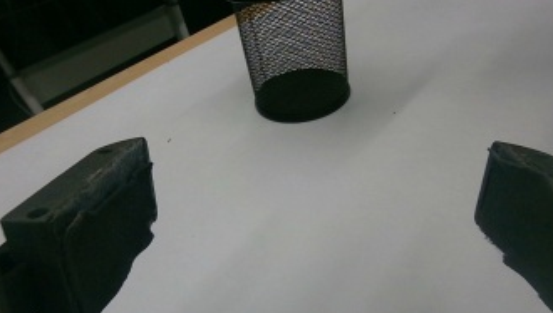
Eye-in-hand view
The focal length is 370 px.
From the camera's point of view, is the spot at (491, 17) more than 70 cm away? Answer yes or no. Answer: No
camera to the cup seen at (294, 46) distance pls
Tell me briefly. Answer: Depth: 26.0 cm.
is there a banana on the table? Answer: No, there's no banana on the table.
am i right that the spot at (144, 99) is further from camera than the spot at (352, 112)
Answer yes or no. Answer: Yes
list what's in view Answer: A black mesh holder, a white tabletop with a wood-coloured edge, and two dark gripper fingers.
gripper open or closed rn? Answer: It's open, with a wide gap between the two fingers.
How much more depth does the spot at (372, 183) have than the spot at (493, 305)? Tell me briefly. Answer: It's 7.4 cm deeper.
